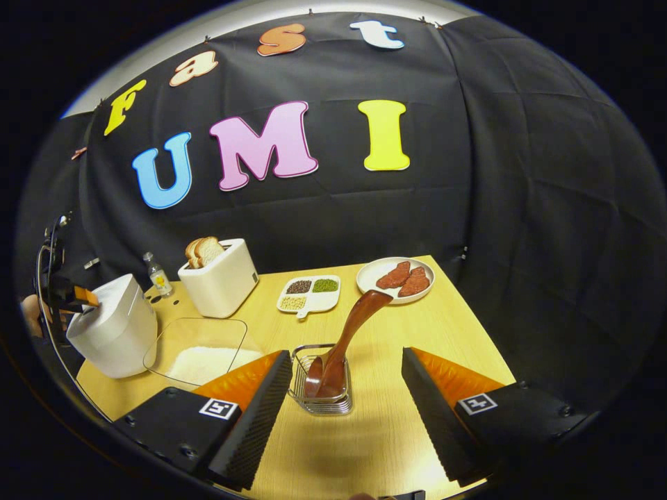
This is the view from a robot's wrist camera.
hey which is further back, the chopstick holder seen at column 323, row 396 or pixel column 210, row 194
Pixel column 210, row 194.
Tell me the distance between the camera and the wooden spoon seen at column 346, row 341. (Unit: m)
0.254 m.
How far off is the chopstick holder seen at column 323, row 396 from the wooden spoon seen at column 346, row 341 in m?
0.085 m.
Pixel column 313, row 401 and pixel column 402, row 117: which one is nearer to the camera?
Pixel column 313, row 401.
